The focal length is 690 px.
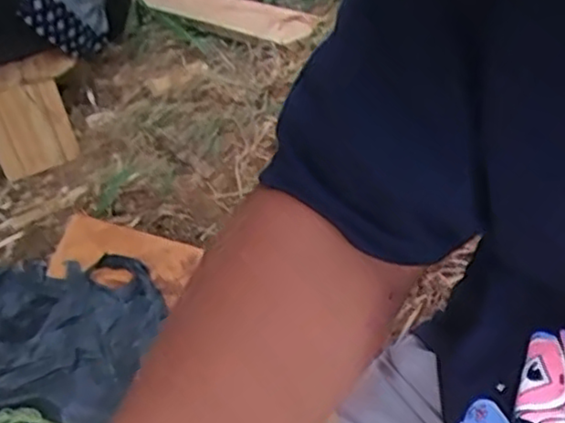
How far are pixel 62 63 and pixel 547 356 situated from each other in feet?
2.836

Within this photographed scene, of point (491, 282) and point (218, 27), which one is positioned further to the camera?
point (218, 27)

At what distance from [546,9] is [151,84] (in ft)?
3.080

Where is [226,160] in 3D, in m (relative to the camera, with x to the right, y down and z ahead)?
(-0.075, -0.068, 0.920)

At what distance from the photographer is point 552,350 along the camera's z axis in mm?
289

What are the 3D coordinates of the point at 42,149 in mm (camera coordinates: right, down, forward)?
(-369, -95, 1045)

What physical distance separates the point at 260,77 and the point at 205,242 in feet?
0.982

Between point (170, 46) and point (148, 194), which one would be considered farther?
point (170, 46)

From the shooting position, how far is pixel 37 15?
3.039ft

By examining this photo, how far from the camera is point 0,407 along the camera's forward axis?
2.201 ft

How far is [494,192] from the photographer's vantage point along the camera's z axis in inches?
11.48

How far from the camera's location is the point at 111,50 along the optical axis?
3.993 feet

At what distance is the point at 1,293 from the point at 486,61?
25.63 inches

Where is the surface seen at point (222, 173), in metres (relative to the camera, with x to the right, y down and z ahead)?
(-0.079, -0.050, 0.904)

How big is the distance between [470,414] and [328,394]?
0.217 feet

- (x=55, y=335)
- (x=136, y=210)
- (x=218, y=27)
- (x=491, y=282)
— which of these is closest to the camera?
(x=491, y=282)

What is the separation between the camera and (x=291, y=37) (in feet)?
3.456

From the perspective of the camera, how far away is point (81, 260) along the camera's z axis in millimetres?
784

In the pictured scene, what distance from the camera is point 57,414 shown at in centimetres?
66.7

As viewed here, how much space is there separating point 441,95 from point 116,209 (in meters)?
0.671

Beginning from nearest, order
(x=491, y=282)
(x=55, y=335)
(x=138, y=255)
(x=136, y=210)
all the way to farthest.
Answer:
(x=491, y=282) < (x=55, y=335) < (x=138, y=255) < (x=136, y=210)

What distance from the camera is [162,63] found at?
3.954 ft
